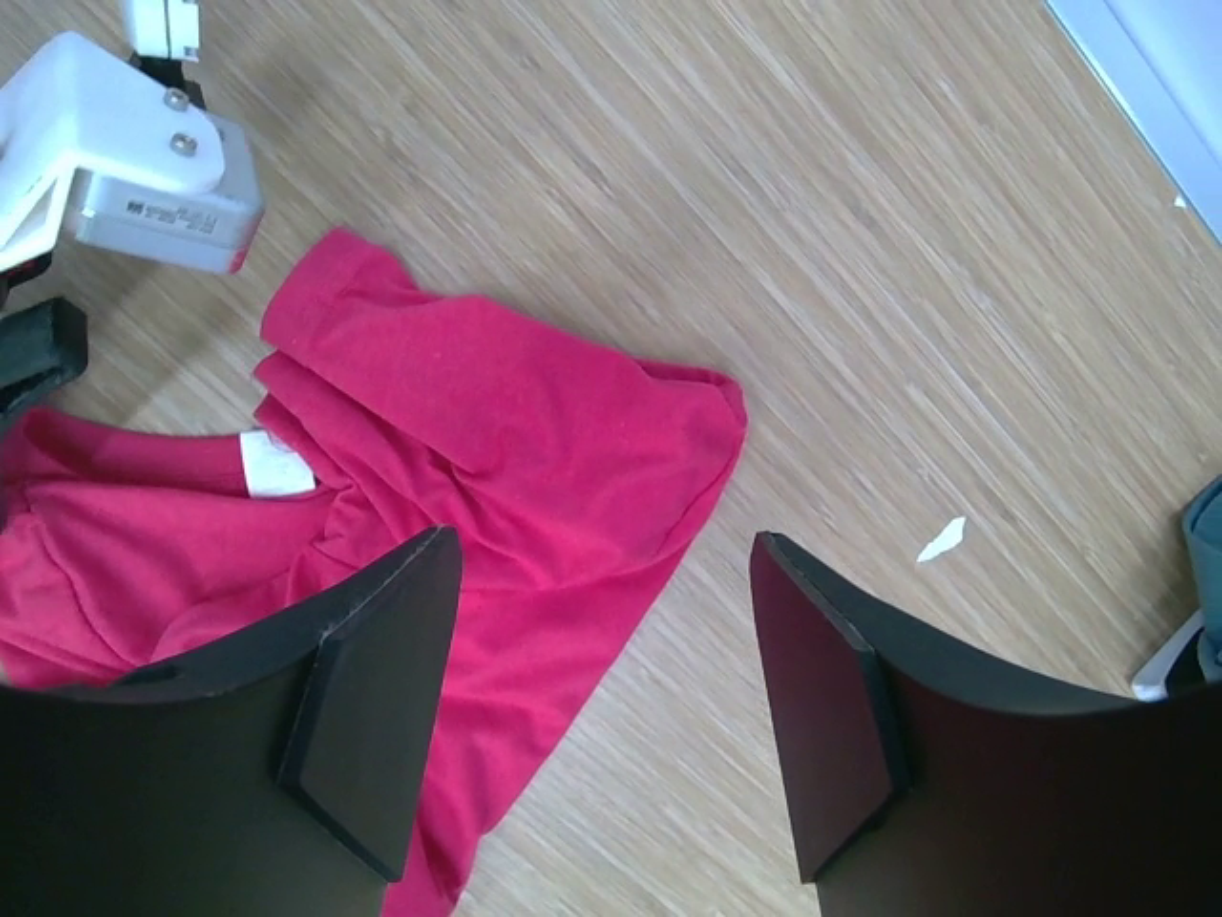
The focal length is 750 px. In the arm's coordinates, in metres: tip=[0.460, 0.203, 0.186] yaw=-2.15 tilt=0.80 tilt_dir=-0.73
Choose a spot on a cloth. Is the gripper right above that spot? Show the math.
Cloth: at (575, 459)
Spot straight below the gripper: (548, 473)
Error right in the picture ~ 0.011 m
Error up in the picture ~ 0.006 m
Picture right, in the arm's axes = (cos(yaw), sin(yaw)) = (cos(-2.15), sin(-2.15)) = (-0.547, -0.837)
Picture up, in the arm's axes = (-sin(yaw), cos(yaw)) = (0.837, -0.547)
Move = error right * picture right + error up * picture up = 0.011 * (-0.547, -0.837) + 0.006 * (0.837, -0.547) = (-0.001, -0.012) m
New position = tip + move = (0.460, 0.203) + (-0.001, -0.012) = (0.459, 0.191) m
Length of the move = sqrt((-0.001)**2 + (-0.012)**2) = 0.012 m
Lined up (within 0.02 m)? 0.012 < 0.02, so yes
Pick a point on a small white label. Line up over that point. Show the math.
Small white label: at (277, 472)
Spot straight below the gripper: (548, 473)
Error right in the picture ~ -0.104 m
Error up in the picture ~ 0.000 m
Picture right, in the arm's axes = (cos(yaw), sin(yaw)) = (cos(-2.15), sin(-2.15)) = (-0.547, -0.837)
Picture up, in the arm's axes = (-sin(yaw), cos(yaw)) = (0.837, -0.547)
Move = error right * picture right + error up * picture up = -0.104 * (-0.547, -0.837) + 0.000 * (0.837, -0.547) = (0.057, 0.087) m
New position = tip + move = (0.460, 0.203) + (0.057, 0.087) = (0.517, 0.290) m
Length of the move = sqrt(0.057**2 + 0.087**2) = 0.104 m
Lined up before the move (within 0.02 m)? 0.104 >= 0.02, so no
